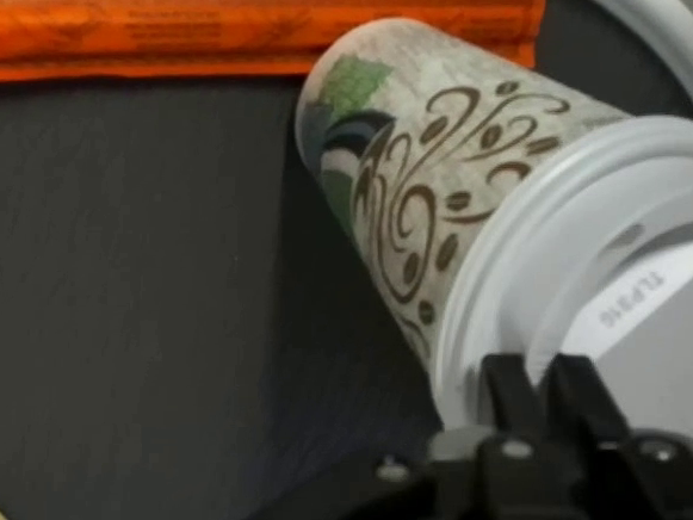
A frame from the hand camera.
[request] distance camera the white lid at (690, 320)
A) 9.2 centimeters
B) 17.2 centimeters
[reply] B
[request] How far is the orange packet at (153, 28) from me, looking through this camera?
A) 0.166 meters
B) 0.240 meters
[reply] B
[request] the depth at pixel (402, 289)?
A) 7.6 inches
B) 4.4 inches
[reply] A
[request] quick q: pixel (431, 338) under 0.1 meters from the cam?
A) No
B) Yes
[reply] A
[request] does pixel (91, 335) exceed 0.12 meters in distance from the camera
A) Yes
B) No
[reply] A
